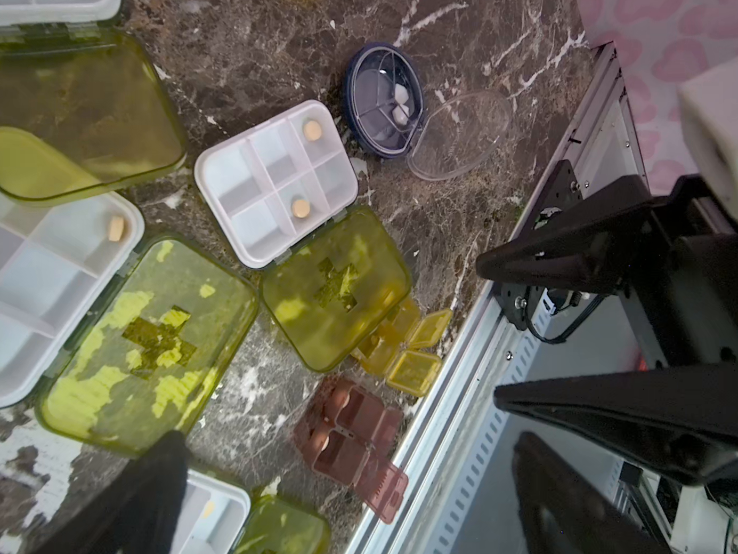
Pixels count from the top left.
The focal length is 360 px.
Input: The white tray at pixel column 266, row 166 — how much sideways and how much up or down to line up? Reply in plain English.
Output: In the wrist camera view, aligning the jaws with the white tray at pixel column 266, row 166 takes a move of 4.6 cm to the left and 3.5 cm up.
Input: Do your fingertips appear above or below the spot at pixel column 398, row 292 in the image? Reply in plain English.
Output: In the image, the fingertips are below the spot at pixel column 398, row 292.
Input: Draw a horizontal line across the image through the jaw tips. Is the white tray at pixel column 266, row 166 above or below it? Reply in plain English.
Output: In the image, the white tray at pixel column 266, row 166 is above the jaw tips.
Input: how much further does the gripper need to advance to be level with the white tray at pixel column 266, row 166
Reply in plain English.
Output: The approach-axis offset between the TCP and the white tray at pixel column 266, row 166 is 13.7 cm.
